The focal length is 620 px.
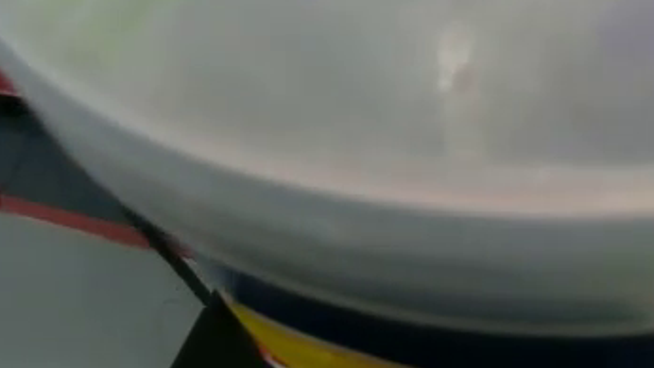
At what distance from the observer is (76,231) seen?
1.17 meters

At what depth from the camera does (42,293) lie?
1.15 m

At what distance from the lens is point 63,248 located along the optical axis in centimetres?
116.8

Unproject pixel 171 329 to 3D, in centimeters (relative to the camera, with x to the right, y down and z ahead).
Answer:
(-25.6, 24.1, 106.5)

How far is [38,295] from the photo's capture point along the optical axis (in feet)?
3.76

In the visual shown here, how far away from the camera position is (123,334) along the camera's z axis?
3.543ft

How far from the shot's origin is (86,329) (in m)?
1.10

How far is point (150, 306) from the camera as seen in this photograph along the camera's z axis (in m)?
1.09

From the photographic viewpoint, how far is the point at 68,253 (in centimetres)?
116.1

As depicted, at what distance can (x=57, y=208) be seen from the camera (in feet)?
3.66
